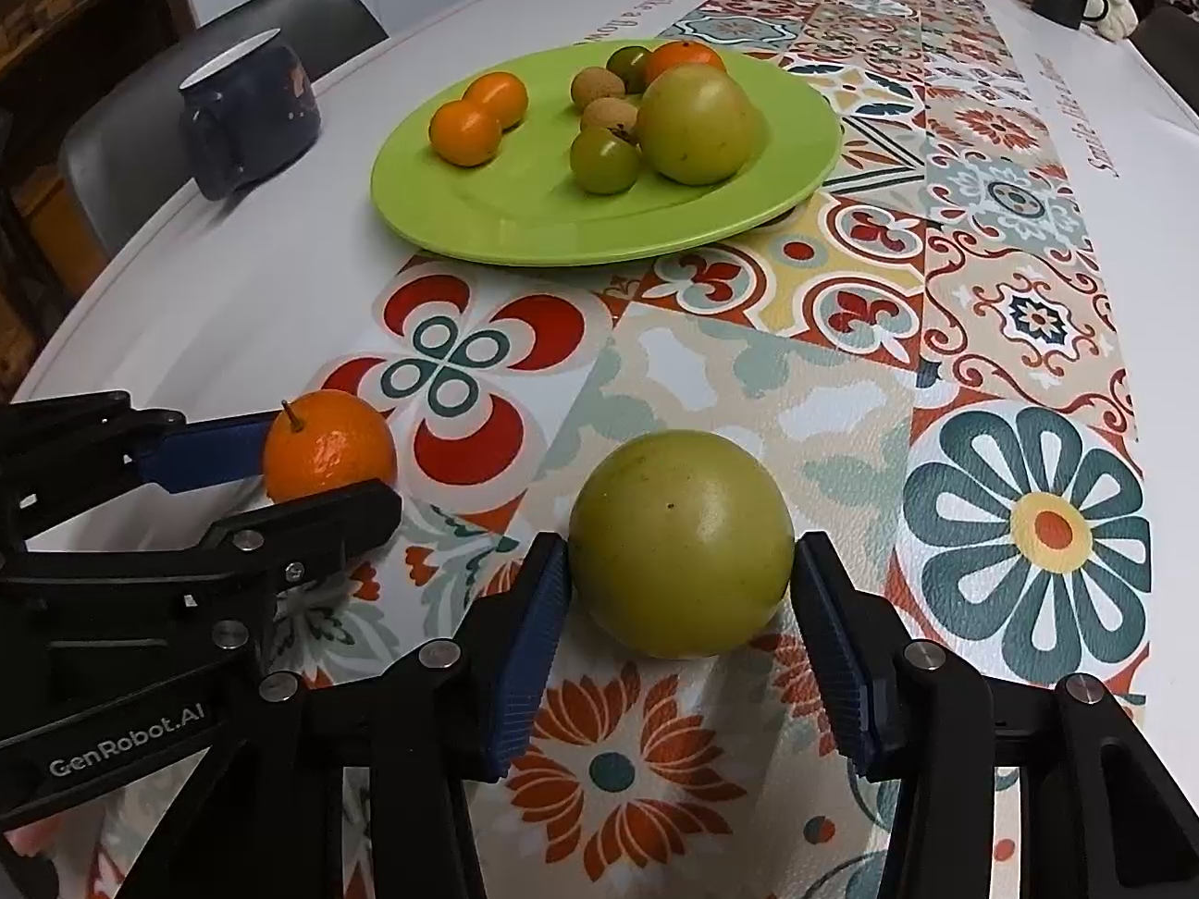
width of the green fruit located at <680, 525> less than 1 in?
no
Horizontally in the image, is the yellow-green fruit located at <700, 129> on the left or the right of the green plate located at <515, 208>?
right
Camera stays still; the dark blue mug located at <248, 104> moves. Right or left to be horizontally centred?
right
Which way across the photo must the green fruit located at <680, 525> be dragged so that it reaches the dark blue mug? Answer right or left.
left
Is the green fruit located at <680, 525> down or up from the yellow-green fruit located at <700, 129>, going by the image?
down
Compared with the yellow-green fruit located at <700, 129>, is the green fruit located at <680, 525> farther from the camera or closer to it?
closer
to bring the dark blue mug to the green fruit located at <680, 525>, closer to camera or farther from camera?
closer
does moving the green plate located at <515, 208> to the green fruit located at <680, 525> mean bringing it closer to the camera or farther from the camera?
closer
